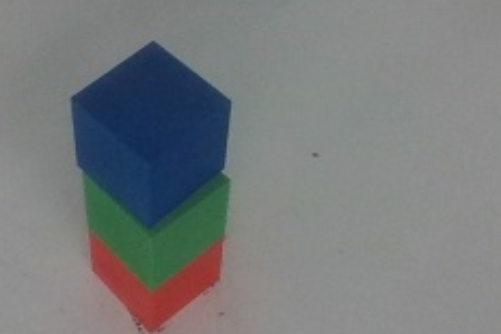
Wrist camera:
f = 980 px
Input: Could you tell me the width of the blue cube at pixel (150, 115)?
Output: Roughly 0.069 m.
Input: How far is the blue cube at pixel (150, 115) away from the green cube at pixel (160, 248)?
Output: Somewhere around 0.072 m.
